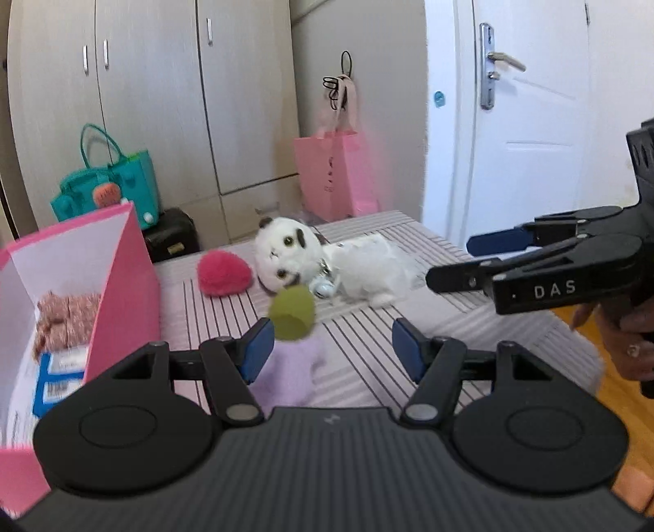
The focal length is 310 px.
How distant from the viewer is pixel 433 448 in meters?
0.045

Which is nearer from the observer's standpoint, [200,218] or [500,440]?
[500,440]

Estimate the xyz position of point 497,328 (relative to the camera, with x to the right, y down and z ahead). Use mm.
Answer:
(162, 73, 258)

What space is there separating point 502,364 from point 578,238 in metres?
0.113

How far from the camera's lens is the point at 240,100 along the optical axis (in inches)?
36.93

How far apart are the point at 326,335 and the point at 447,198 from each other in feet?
1.799

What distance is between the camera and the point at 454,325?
0.877 ft

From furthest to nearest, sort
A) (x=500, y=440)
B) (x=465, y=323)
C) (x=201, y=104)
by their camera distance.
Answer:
1. (x=201, y=104)
2. (x=465, y=323)
3. (x=500, y=440)

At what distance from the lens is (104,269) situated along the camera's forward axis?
29.0cm

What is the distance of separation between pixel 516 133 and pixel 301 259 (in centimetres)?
75.5

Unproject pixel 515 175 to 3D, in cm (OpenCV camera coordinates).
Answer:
(54.4, -22.8, 75.8)

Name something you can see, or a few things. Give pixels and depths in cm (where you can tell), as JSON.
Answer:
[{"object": "open pink box", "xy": [122, 266], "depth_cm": 19.6}, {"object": "pink paper bag", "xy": [333, 172], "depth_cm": 83.4}, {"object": "white door", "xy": [531, 122], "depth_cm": 69.6}, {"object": "red fluffy ball", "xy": [224, 273], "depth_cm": 30.7}, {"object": "white plush dog", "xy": [294, 254], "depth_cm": 28.9}, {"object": "floral cloth", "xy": [66, 319]}]

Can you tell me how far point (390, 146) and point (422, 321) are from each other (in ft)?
1.780

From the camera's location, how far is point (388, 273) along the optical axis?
285 millimetres

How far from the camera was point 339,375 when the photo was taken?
8.99 inches

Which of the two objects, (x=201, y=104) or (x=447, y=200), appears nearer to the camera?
(x=447, y=200)

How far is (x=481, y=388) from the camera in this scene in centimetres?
20.5

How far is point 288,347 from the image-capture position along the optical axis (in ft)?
0.823
